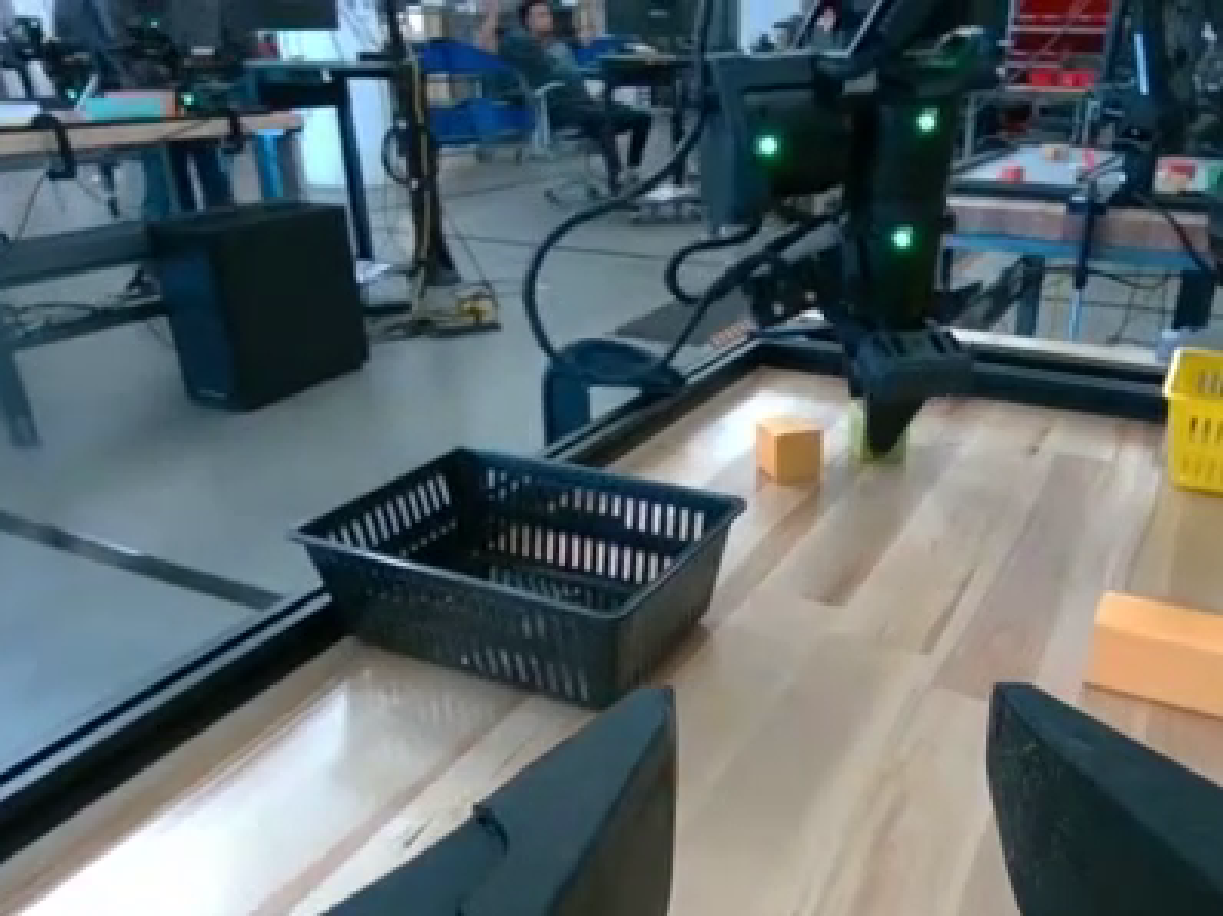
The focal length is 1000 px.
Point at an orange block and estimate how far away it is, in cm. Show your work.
Pixel: (1175, 656)
Endpoints: (1164, 703), (1184, 610)
Size in pixels = sqrt((1184 - 1164)^2 + (703 - 610)^2) = 95 px
Real size: about 3.8 cm
Distance from the camera = focal length * real size / size in pixels = 1000 * 3.8 / 95 = 40.0 cm
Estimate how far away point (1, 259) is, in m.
3.188
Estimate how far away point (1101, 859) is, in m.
0.080
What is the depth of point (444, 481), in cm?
47.4
